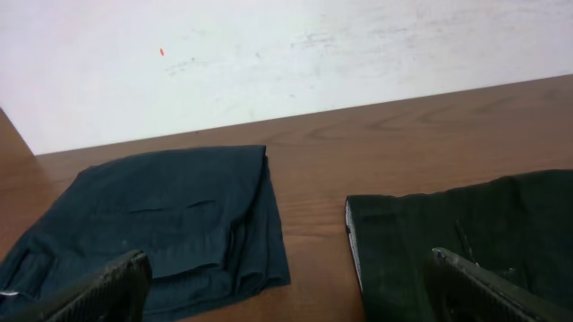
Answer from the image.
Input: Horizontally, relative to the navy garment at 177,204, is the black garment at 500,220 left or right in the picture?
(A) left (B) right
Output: B
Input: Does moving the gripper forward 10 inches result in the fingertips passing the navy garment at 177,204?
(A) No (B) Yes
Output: B
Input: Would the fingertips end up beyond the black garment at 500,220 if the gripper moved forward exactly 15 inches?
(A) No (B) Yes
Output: B
